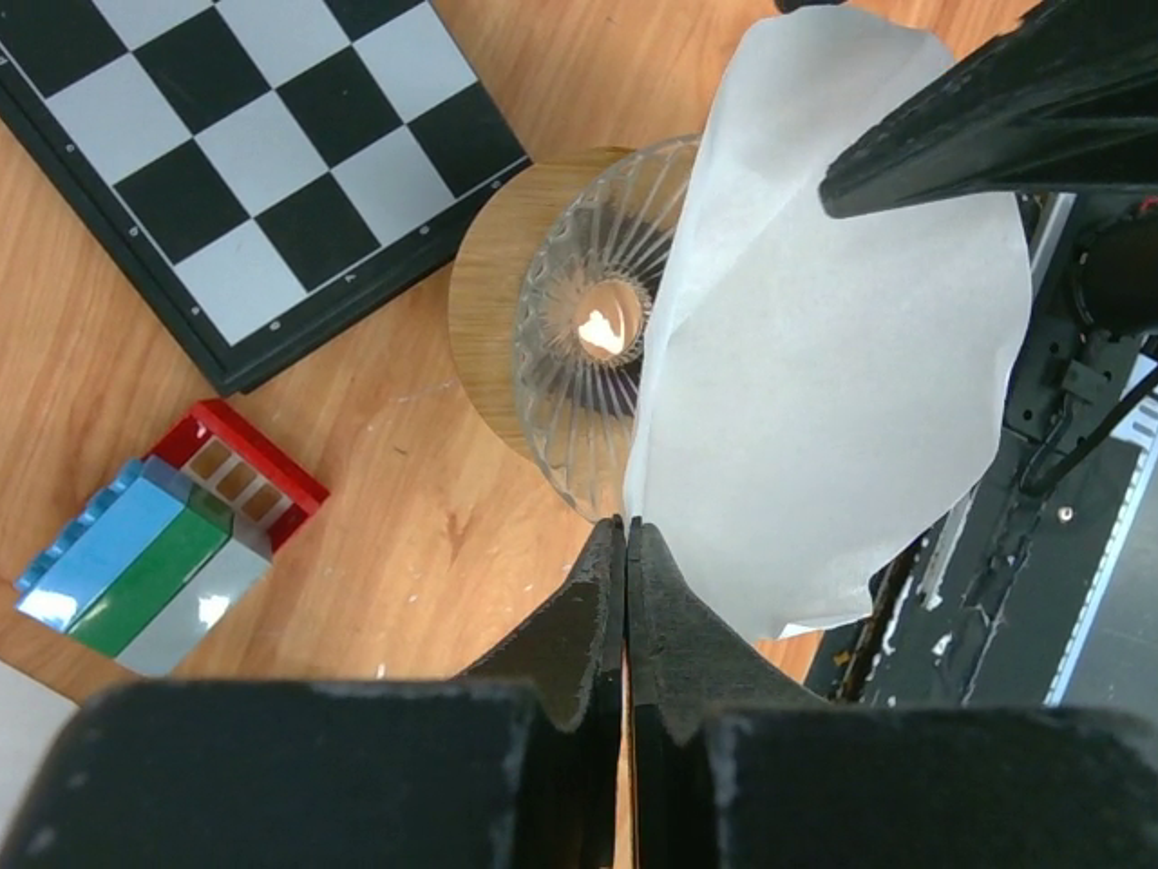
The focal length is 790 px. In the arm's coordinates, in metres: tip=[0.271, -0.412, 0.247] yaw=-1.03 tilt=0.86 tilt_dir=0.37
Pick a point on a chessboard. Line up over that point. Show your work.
Chessboard: at (272, 143)
Going straight down, the gripper lands at: (529, 453)
Offset right in the image ≈ -0.106 m
Offset up in the image ≈ 0.124 m
Image right, in the arm's axes = (cos(yaw), sin(yaw)) = (cos(-1.03), sin(-1.03)) = (0.515, -0.857)
Image up, in the arm's axes = (-sin(yaw), cos(yaw)) = (0.857, 0.515)
Move = offset right × image right + offset up × image up = -0.106 × (0.515, -0.857) + 0.124 × (0.857, 0.515) = (0.052, 0.155) m
Goal = tip + move = (0.271, -0.412) + (0.052, 0.155) = (0.323, -0.257) m
Distance to move = √(0.052² + 0.155²) = 0.163 m
Lined up before moving (within 0.02 m)? 0.163 ≥ 0.02, so no
